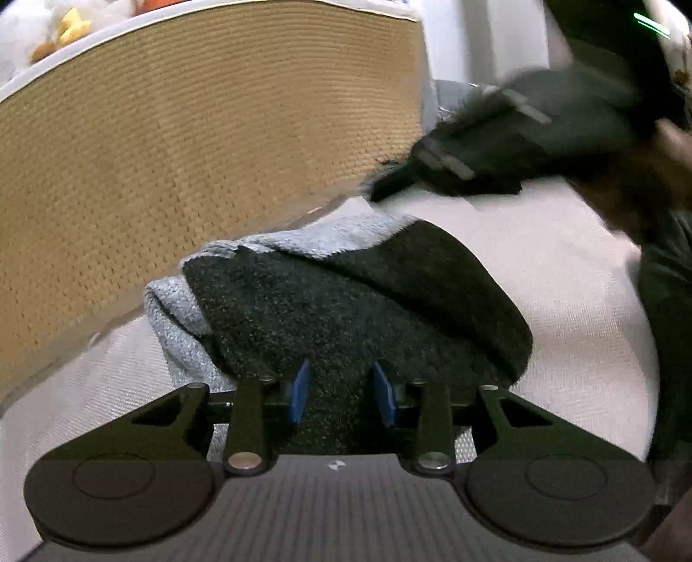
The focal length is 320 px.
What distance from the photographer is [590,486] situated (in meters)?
0.042

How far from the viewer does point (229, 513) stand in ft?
0.152

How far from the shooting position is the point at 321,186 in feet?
1.555

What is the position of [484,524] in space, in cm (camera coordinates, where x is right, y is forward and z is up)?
(2.3, 4.2, -4.1)

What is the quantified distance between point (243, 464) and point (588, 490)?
72 mm

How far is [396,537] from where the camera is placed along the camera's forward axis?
0.137ft

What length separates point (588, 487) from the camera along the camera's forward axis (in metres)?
0.042

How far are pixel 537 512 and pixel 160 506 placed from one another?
71 millimetres

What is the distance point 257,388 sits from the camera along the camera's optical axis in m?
0.087

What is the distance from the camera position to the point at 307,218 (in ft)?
1.432

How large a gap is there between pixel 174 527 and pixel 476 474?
58mm

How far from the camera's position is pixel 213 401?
8.4 centimetres

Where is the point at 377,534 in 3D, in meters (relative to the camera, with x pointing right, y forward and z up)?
(0.004, 0.043, -0.041)

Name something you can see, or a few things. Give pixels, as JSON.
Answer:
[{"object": "tan woven headboard", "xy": [195, 164]}]

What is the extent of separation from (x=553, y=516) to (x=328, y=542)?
4.0cm
